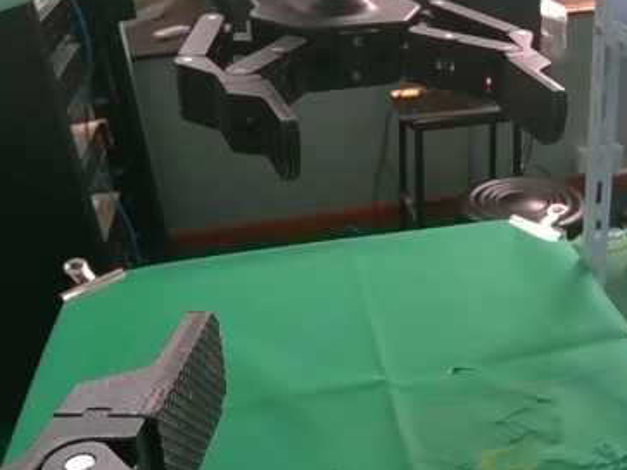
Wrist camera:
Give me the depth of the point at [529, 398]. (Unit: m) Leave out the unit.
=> 0.632
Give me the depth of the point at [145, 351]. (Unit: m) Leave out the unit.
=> 0.770
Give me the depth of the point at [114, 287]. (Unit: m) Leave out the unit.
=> 0.884
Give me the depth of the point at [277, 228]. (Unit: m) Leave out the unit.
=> 2.603
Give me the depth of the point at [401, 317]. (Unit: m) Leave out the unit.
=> 0.764
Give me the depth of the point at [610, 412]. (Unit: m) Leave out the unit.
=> 0.604
